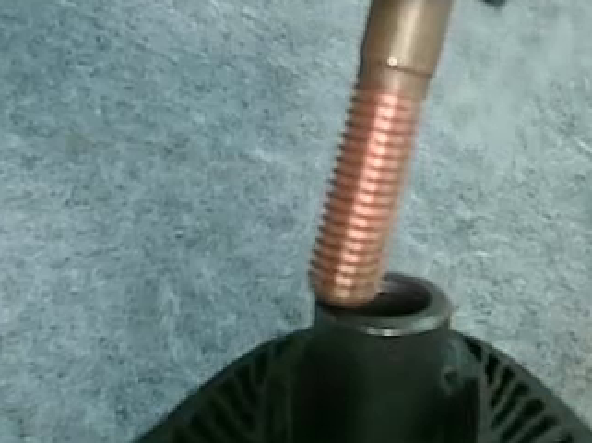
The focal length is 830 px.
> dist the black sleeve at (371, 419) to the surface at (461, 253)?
They're about 14.3 centimeters apart.
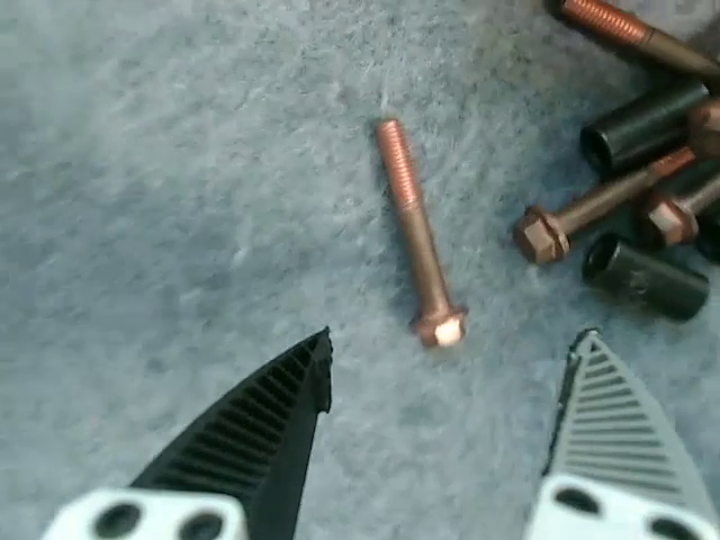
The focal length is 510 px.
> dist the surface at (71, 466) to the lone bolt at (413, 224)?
They're about 15.0 centimeters apart.
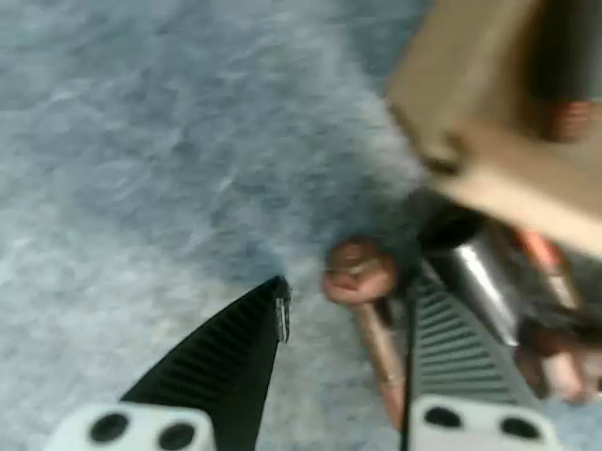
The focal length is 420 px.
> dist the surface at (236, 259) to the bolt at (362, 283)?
They're about 3.5 centimeters apart.
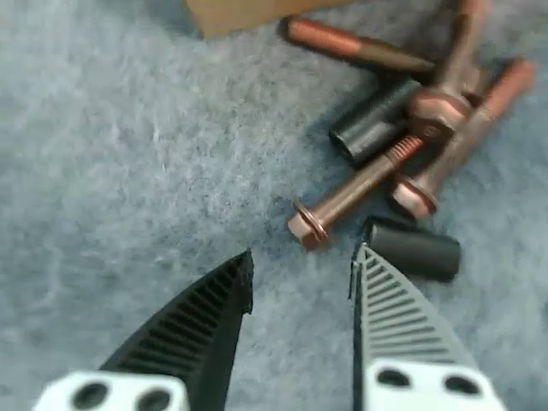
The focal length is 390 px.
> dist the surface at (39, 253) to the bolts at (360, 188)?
They're about 12.7 centimeters apart.
